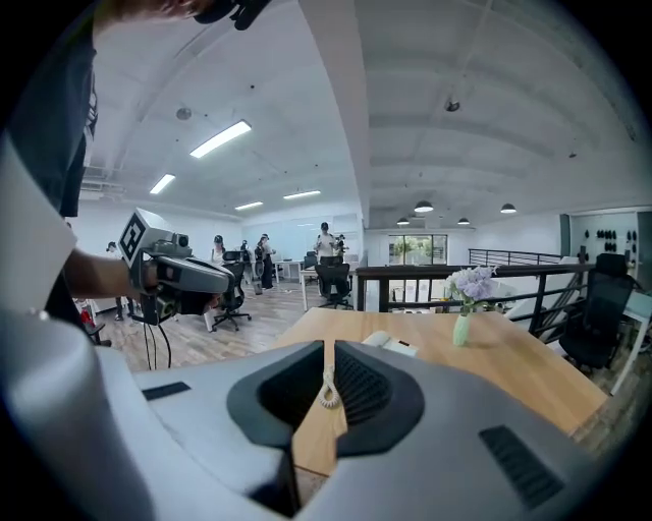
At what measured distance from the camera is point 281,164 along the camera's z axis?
3796 millimetres

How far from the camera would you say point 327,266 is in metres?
2.194

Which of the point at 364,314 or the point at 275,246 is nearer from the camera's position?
the point at 364,314

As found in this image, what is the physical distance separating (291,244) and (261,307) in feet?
9.447

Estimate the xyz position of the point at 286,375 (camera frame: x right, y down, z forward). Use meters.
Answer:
(-0.019, 0.051, 0.060)

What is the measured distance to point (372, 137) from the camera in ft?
9.281

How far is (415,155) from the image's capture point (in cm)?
319.8

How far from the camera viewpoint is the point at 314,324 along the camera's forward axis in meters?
0.780

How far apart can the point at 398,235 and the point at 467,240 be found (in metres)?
3.388

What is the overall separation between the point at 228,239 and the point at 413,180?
7.018 meters

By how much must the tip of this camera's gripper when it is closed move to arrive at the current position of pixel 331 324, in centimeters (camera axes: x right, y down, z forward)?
(2.3, 25.7, 66.5)

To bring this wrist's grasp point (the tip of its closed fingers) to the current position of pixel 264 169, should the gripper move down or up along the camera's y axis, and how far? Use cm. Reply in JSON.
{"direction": "up", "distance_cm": 286.4}

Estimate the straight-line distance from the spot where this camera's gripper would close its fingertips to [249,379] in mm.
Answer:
64

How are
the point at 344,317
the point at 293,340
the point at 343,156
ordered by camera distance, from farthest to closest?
1. the point at 343,156
2. the point at 344,317
3. the point at 293,340

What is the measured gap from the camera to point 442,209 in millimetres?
5276

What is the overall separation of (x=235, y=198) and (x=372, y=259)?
6076 millimetres

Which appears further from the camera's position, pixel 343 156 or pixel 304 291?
pixel 343 156

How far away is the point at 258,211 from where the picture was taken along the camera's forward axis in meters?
5.508

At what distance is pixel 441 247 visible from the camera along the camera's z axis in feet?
18.767

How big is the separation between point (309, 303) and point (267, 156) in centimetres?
382.9

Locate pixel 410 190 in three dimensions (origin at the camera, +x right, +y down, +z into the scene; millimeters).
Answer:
(2927, -2663, 4854)

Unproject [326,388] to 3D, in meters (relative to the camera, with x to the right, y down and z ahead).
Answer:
(-0.006, 0.345, 0.362)

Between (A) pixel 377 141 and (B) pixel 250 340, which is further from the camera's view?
(A) pixel 377 141

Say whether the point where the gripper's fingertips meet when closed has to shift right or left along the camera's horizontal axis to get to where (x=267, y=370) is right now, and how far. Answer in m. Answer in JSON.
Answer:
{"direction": "left", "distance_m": 0.019}

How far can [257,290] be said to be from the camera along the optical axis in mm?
4040

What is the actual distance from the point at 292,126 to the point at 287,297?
383.0 centimetres

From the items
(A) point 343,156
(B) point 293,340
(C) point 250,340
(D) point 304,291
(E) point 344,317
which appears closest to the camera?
(B) point 293,340
